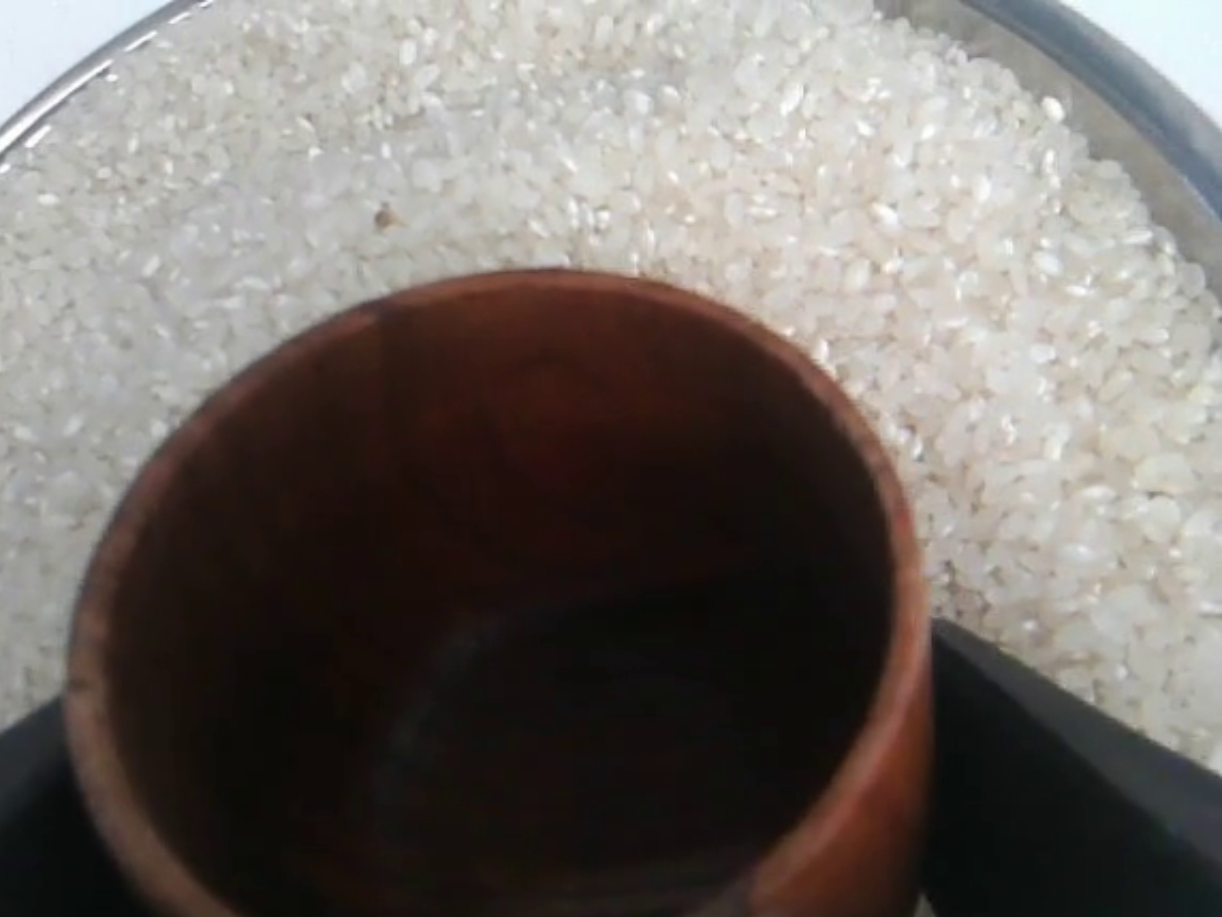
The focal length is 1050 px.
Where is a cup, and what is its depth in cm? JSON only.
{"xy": [498, 695], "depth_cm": 12.7}
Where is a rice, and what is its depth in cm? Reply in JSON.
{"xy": [817, 165], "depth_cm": 14.9}
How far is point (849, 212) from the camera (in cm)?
14.7
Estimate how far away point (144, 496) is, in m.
0.094
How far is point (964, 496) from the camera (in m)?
0.136
